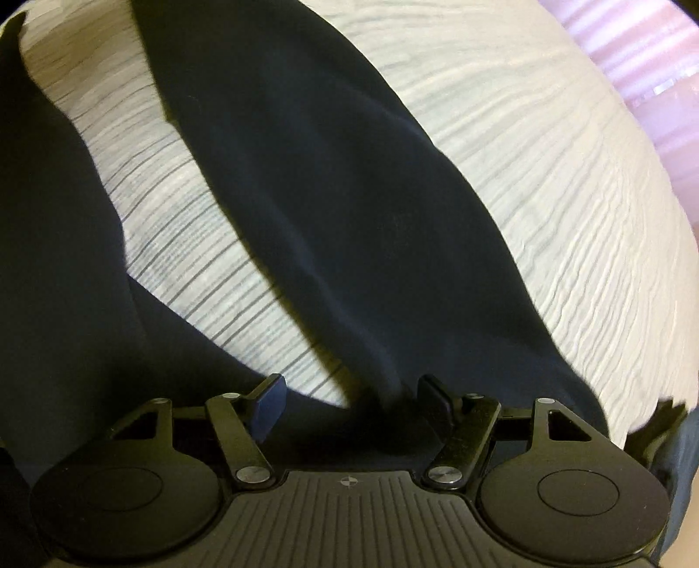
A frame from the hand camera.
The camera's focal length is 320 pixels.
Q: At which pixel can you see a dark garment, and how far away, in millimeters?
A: x=332, y=210, 190 mm
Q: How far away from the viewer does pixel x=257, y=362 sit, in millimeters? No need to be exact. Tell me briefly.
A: Seen from the camera, pixel x=257, y=362 lies at a depth of 157 mm.
